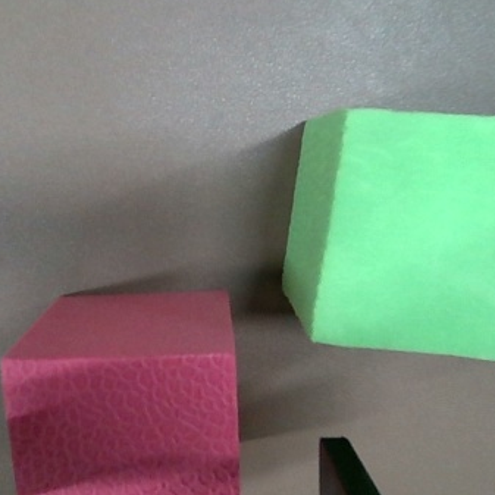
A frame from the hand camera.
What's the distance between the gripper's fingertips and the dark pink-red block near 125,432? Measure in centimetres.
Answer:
2.8cm
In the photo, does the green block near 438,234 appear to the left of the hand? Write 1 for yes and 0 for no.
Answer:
0
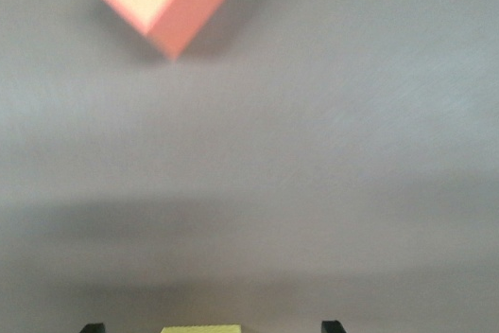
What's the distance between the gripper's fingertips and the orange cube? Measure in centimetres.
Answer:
16.8cm
